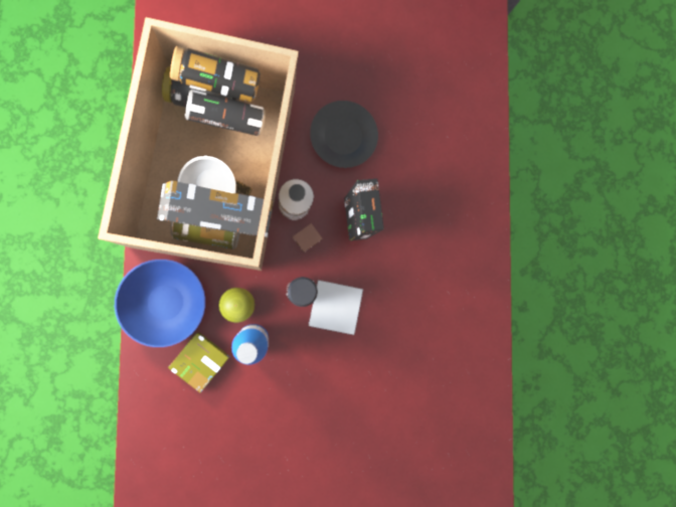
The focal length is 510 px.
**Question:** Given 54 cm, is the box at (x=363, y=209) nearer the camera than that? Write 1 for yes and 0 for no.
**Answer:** 0

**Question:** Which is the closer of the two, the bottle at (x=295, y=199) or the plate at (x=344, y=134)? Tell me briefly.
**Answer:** Closer: the bottle

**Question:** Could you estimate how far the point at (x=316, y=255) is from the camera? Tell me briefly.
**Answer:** It's about 103 cm away.

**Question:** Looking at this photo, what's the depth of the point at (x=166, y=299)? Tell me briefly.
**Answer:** 99 cm from the camera.

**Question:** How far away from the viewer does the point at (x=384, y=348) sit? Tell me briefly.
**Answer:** Somewhere near 104 cm.

